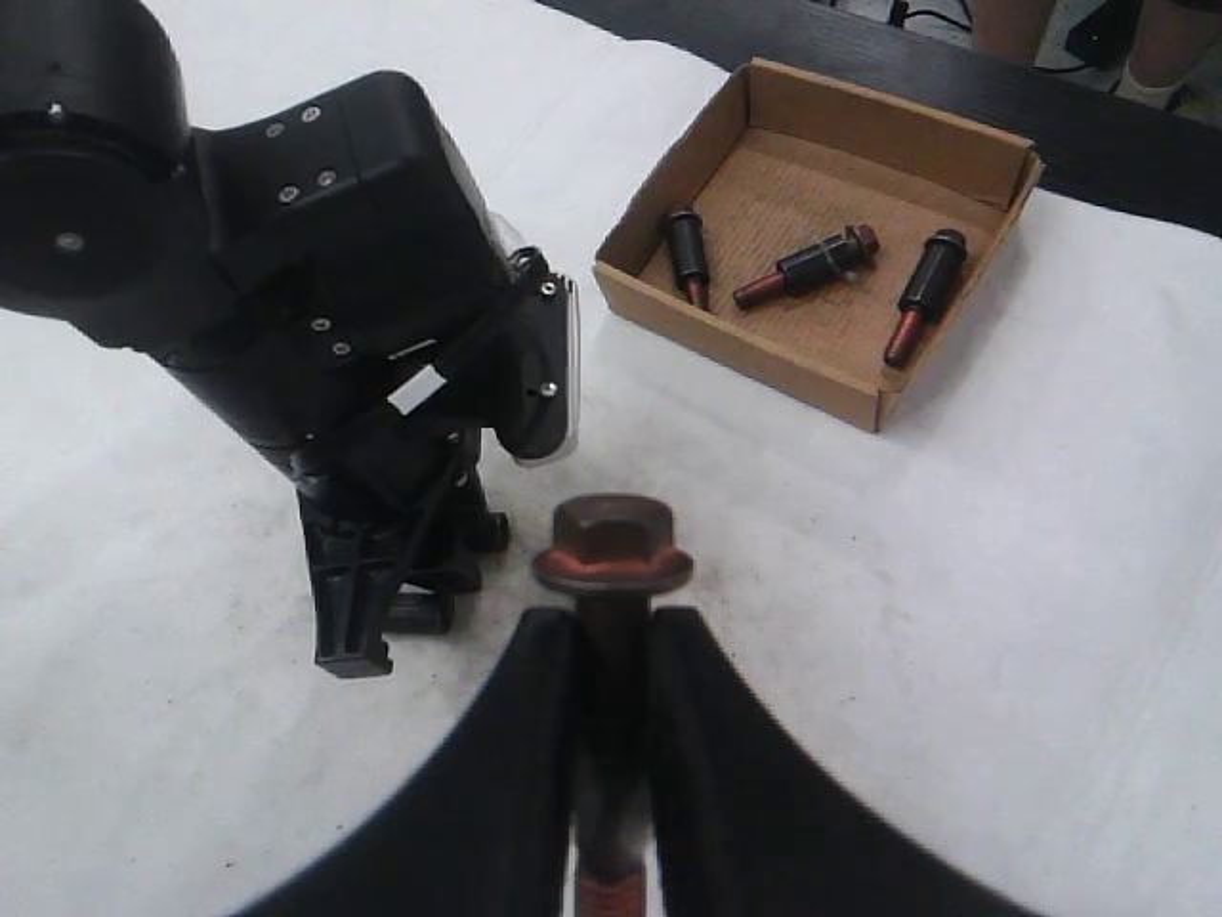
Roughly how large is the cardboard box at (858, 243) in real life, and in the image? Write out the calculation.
Real size ≈ 16.2 cm
Edge pixels: (669, 153), (965, 295)
Size in the image = √((965 − 669)² + (295 − 153)²) = 328 px
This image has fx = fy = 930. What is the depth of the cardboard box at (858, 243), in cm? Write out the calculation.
Distance from the camera = focal length × real size ÷ size in the image = 930 × 16.2 ÷ 328 = 45.9 cm
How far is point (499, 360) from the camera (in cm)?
30.2
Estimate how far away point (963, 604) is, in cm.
38.5
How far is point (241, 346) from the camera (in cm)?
26.2
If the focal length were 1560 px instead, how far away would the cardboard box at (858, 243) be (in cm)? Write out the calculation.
Distance from the camera = focal length × real size ÷ size in the image = 1560 × 16.2 ÷ 328 = 77.0 cm
